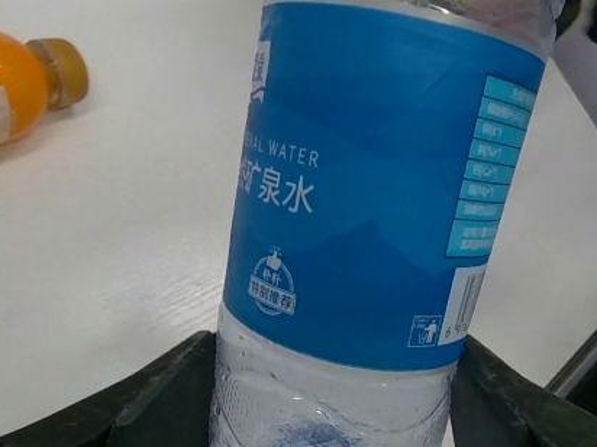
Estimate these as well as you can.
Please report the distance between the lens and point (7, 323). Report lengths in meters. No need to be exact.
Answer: around 0.32 m
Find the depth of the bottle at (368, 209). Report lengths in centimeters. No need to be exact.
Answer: around 10 cm
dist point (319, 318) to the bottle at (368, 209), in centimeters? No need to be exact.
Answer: around 2 cm
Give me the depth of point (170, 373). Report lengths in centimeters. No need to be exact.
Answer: around 11 cm
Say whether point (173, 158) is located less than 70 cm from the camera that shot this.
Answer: yes
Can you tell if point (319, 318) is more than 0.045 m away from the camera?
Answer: yes
